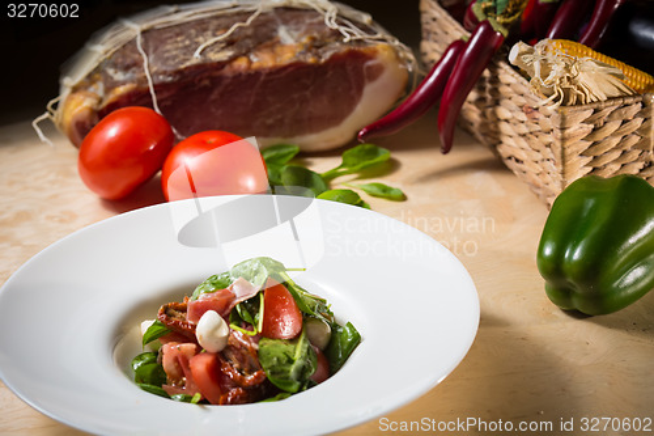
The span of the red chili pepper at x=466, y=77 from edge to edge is 1.9cm.
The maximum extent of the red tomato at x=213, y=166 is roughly 7.7cm.
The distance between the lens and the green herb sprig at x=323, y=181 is 90.3cm.
